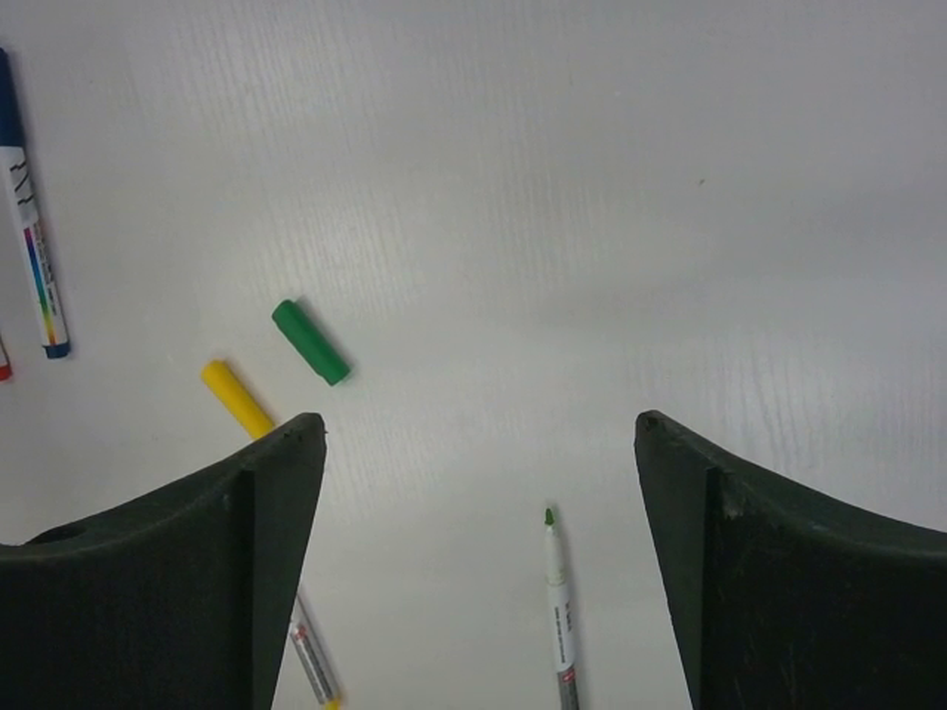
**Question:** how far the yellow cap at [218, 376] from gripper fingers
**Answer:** Approx. 17.1 cm

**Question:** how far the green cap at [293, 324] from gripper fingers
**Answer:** Approx. 13.5 cm

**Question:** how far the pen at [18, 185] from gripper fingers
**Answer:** Approx. 26.1 cm

